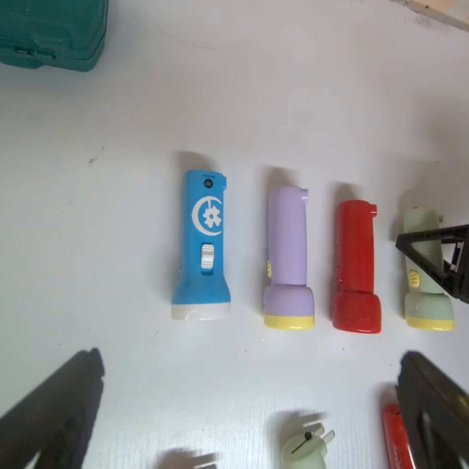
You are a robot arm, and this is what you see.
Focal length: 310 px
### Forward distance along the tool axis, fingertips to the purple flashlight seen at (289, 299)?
Around 0.135 meters forward.

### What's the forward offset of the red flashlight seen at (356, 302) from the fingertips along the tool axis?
0.153 meters or so.

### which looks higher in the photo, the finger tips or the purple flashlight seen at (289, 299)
The purple flashlight seen at (289, 299) is higher in the photo.

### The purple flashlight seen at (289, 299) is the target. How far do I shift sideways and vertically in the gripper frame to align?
You'd move 0.034 meters to the right and 0.105 meters down.

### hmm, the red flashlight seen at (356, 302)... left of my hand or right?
Right!

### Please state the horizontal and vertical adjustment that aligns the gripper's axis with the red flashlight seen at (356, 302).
Aligning the claw with the red flashlight seen at (356, 302) in the gripper's frame takes 0.101 meters to the right and 0.128 meters down.

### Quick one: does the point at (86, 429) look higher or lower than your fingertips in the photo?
The point at (86, 429) is lower in the photo.

